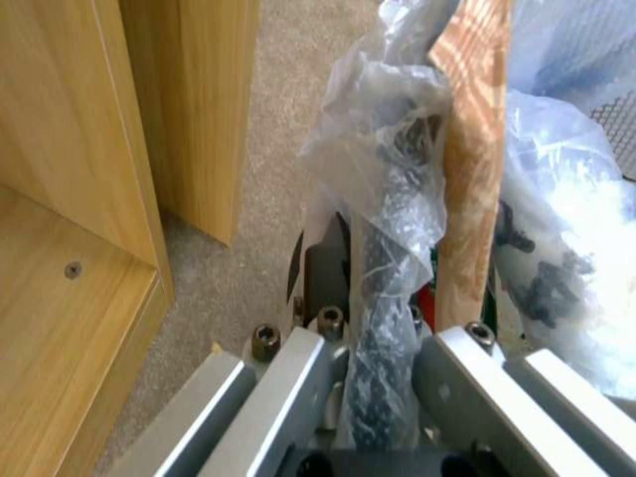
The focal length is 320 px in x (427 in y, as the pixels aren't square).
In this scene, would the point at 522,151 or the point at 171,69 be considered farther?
the point at 171,69

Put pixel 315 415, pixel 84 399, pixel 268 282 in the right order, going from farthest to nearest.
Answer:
pixel 268 282, pixel 84 399, pixel 315 415

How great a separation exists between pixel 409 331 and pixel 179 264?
0.417m

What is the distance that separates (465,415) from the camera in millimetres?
81

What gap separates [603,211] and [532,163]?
42 millimetres

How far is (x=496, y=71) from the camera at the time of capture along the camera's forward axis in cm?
8.9

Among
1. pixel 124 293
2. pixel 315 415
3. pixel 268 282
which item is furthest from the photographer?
pixel 268 282

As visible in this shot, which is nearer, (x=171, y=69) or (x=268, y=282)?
(x=171, y=69)

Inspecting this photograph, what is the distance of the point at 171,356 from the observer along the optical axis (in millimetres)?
408

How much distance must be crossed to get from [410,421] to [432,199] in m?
0.051

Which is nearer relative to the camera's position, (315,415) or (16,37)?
(315,415)

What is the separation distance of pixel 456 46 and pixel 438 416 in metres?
0.079

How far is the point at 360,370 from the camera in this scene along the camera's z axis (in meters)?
0.096

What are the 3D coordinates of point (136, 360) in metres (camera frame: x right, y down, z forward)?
(-0.208, 0.103, 0.369)

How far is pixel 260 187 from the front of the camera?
552 mm

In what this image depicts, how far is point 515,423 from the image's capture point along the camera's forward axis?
0.068 metres

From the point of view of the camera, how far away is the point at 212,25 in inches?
9.96

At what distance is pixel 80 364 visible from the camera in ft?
0.969

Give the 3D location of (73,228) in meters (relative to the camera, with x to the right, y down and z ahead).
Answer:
(-0.256, -0.010, 0.336)

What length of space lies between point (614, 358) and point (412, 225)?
0.502 ft

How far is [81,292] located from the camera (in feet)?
1.039

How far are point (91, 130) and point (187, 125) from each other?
0.126 metres

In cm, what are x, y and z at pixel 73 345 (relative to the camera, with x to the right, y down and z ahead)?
(-22.8, 7.3, 29.9)
